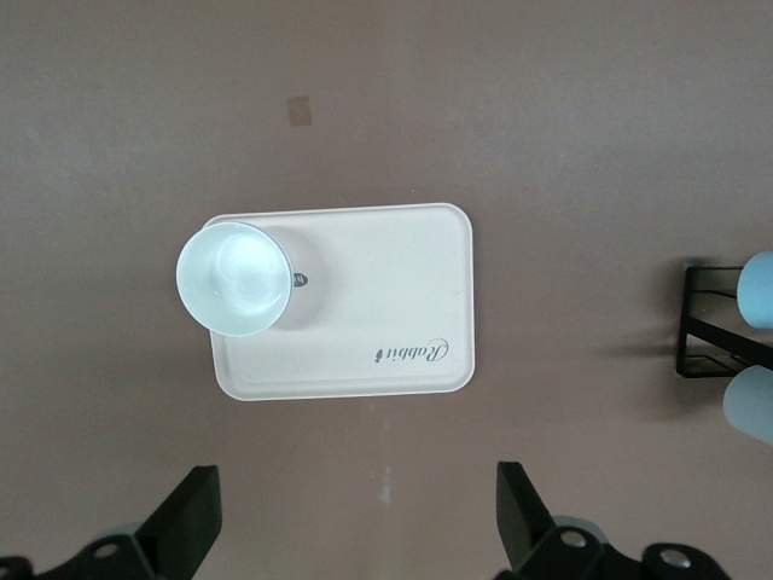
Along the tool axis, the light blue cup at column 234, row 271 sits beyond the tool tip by 36.0 centimeters.
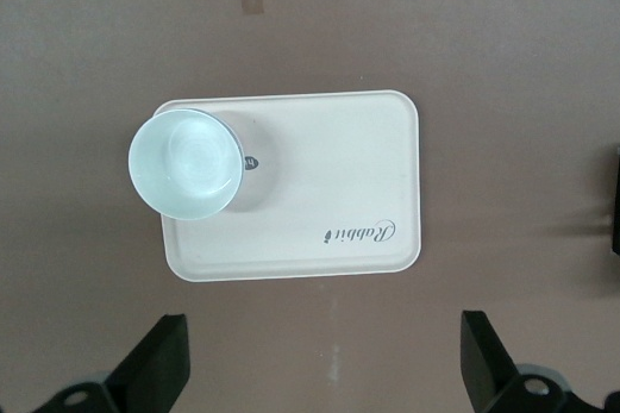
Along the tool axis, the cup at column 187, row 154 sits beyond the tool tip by 35.8 centimeters.
